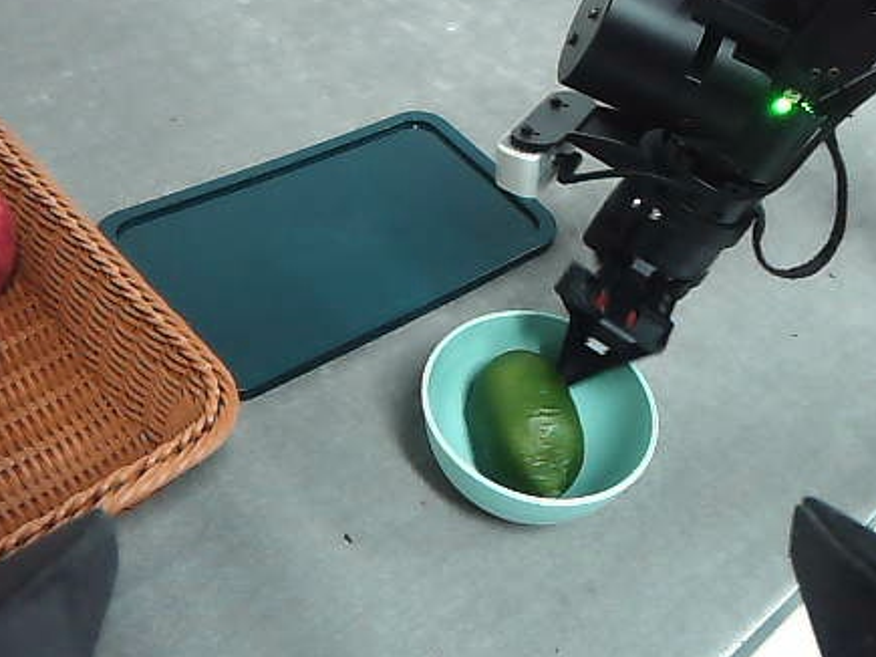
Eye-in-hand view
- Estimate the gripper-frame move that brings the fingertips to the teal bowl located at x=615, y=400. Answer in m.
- 0.082 m to the right, then 0.143 m down, then 0.330 m forward
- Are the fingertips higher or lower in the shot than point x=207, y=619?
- higher
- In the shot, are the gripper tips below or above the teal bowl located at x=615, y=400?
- below
